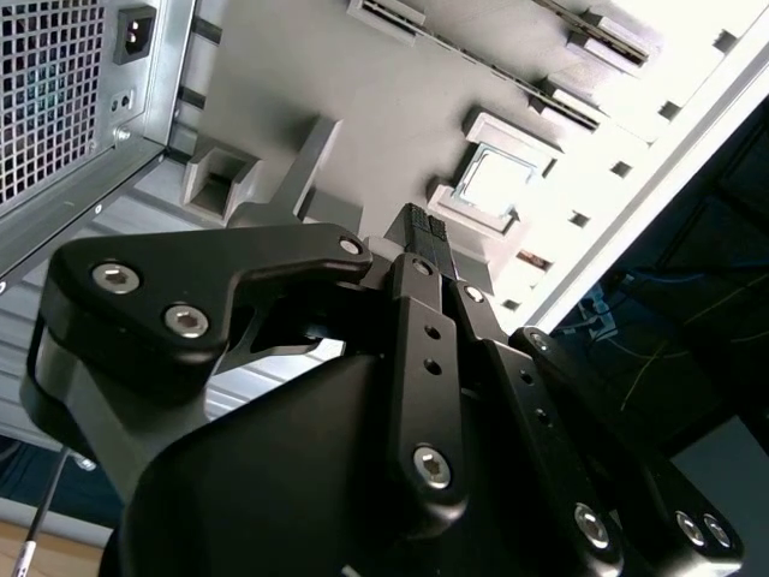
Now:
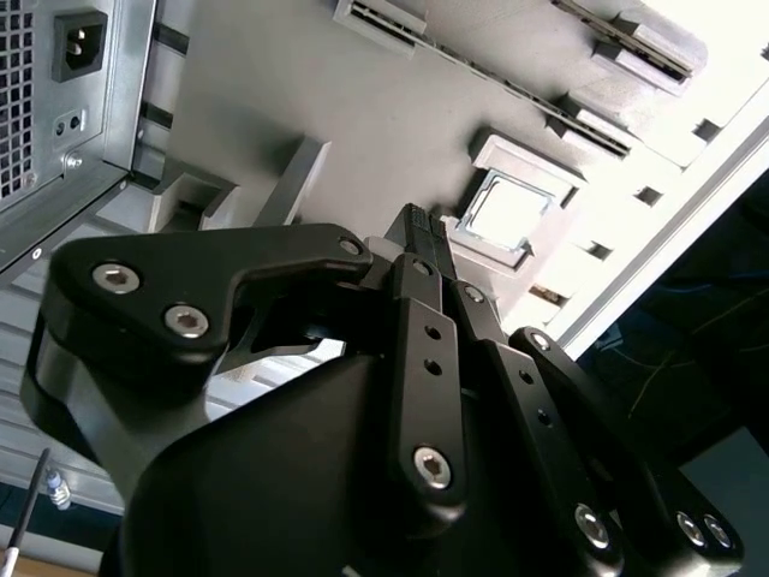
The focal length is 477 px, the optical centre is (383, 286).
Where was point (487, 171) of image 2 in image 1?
[477, 144]
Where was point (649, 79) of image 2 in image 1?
[614, 64]
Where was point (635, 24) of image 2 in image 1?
[599, 17]
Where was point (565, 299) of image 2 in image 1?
[549, 264]
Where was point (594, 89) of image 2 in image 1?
[569, 73]
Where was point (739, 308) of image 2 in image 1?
[730, 298]
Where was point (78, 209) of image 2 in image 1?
[126, 177]
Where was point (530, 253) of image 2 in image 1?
[516, 219]
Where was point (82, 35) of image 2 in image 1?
[136, 26]
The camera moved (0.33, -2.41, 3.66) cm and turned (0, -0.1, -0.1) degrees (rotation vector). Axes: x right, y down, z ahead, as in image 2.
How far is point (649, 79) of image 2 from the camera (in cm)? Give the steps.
Same point in image 1: (614, 64)
Lens distortion: small
Without the rotation = (614, 64) rotated by (0, 0.1, 0.1) degrees = (615, 64)
Shift in x = 615 - 649 = -34 px
Pixels from centre = 615 - 383 = 232 px
Depth = (focal length * move right - pixels from centre * move ahead) / shift = (477 * 0.33 - 232 * 3.66) / (-34) = (157.41 - 849.12) / (-34) = -691.71 / (-34) = 20.3 cm
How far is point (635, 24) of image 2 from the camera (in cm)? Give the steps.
Same point in image 1: (599, 17)
Lens distortion: small
Without the rotation = (599, 17) rotated by (0, 0.1, 0.1) degrees = (600, 17)
Shift in x = 600 - 635 = -35 px
Pixels from centre = 600 - 383 = 217 px
Depth = (focal length * move right - pixels from centre * move ahead) / shift = (477 * 0.33 - 217 * 3.66) / (-35) = (157.41 - 794.22) / (-35) = -636.81 / (-35) = 18.2 cm
